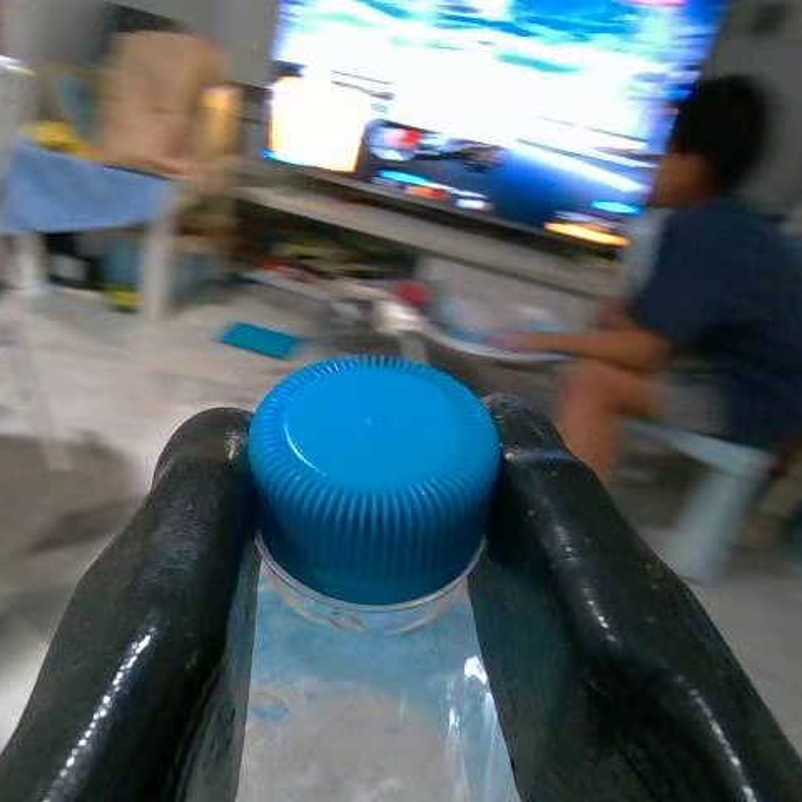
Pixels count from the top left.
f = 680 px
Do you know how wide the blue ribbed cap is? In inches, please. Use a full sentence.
In reality, the blue ribbed cap is 1.1 inches wide.
